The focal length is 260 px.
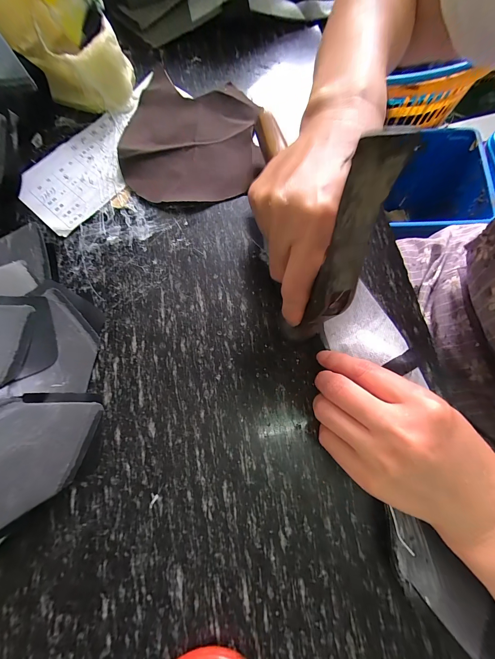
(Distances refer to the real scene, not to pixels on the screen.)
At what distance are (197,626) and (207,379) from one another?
0.16 metres

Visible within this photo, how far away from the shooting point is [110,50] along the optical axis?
0.872 feet

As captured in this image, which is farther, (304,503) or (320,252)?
(304,503)

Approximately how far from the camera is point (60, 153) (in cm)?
28.3

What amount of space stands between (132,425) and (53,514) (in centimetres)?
8.2

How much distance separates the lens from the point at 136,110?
29.4cm

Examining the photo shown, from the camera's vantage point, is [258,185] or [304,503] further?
[304,503]

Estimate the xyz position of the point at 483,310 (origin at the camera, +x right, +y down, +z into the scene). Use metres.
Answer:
(0.214, -0.017, 0.238)

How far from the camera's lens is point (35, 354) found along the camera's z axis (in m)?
0.21

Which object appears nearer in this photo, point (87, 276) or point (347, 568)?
point (347, 568)

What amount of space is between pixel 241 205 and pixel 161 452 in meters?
0.23

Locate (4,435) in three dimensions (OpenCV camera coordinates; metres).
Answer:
(-0.158, 0.069, 0.171)

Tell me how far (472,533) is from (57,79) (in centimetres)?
50.8

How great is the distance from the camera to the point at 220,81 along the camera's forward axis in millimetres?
306

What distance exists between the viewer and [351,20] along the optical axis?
7.19 inches

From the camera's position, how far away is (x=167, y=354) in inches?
8.88

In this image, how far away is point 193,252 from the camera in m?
0.25

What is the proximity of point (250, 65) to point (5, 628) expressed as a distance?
0.56 metres

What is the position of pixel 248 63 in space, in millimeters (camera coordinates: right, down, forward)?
(1, -313, 310)

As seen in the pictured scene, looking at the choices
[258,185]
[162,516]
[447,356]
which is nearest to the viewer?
[258,185]

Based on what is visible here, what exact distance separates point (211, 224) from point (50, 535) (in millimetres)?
283

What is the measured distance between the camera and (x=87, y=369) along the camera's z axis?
8.69 inches

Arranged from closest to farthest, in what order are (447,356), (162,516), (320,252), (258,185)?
(320,252) → (258,185) → (162,516) → (447,356)
